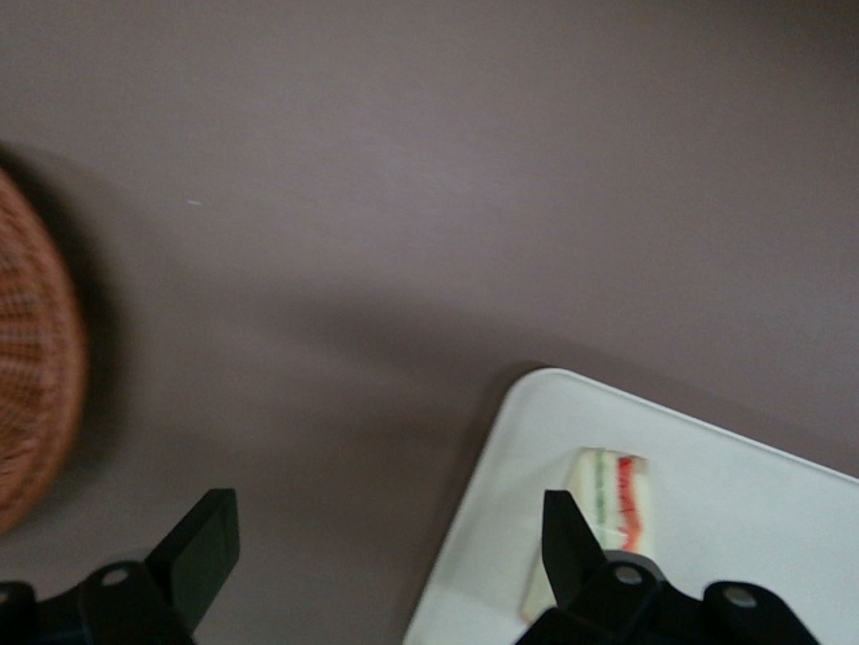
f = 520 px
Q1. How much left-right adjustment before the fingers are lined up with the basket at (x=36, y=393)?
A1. Left: 0.246 m.

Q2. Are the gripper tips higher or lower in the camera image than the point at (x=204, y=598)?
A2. Higher.

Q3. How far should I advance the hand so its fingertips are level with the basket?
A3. 0.176 m.

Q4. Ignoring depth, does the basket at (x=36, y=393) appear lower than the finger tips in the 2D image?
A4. No.

